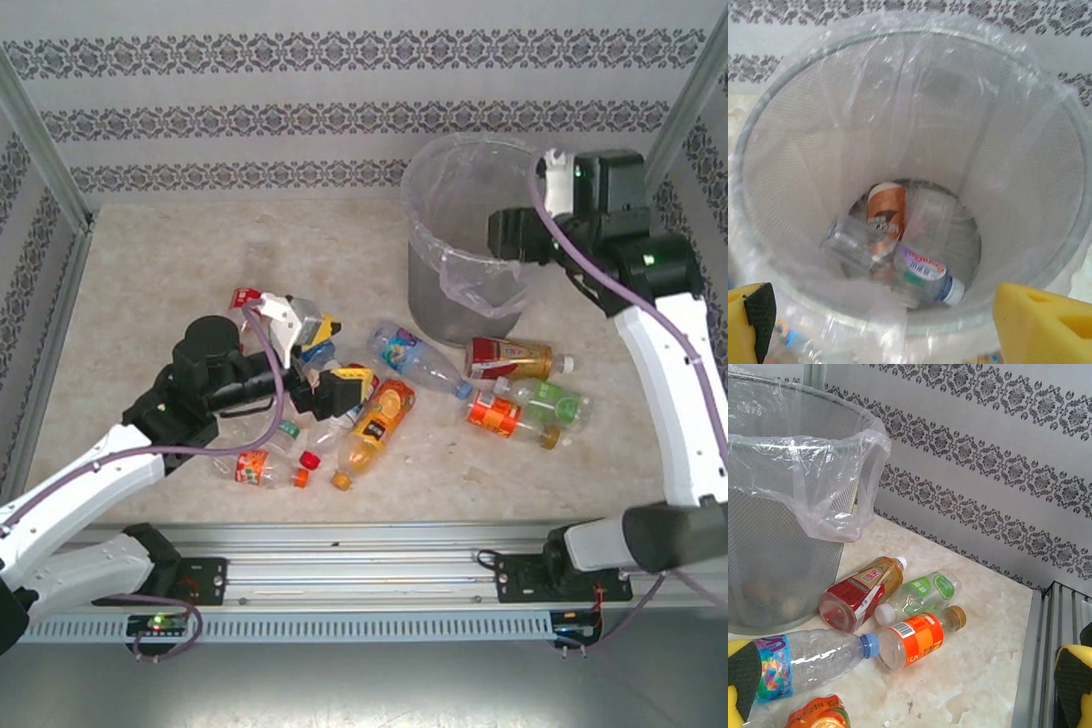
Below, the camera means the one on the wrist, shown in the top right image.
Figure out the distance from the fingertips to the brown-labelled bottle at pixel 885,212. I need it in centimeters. Approx. 34.1 cm.
